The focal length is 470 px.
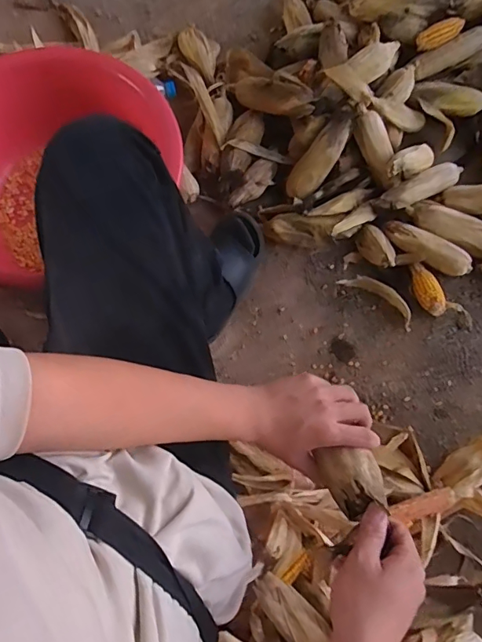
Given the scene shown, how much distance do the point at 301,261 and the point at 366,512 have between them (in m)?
0.682

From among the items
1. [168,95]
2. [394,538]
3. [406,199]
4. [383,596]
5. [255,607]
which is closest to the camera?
[383,596]

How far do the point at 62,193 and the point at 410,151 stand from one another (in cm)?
78.4

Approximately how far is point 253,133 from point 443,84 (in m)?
0.470

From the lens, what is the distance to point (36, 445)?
352 millimetres

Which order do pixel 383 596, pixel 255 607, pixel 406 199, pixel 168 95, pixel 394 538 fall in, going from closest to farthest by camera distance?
1. pixel 383 596
2. pixel 394 538
3. pixel 255 607
4. pixel 406 199
5. pixel 168 95

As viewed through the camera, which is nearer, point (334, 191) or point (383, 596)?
point (383, 596)

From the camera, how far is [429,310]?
0.979 m

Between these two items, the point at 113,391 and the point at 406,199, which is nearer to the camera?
the point at 113,391

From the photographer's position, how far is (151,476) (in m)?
0.384

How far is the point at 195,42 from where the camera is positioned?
1179mm

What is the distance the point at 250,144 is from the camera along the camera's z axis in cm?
105.0

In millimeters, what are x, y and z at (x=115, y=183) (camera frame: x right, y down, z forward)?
(-133, -146, 500)

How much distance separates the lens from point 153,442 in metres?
0.420

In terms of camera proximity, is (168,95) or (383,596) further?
(168,95)

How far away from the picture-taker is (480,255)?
101.1 cm

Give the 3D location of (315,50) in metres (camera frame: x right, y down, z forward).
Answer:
(0.173, -0.632, 1.102)

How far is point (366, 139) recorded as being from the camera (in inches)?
40.40

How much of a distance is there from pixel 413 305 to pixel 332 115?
44.1cm

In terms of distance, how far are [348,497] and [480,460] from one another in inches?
21.88

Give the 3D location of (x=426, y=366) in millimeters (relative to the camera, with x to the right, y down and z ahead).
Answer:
(387, 96, 983)

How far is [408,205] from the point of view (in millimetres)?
1018

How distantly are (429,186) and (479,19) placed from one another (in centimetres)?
43.2
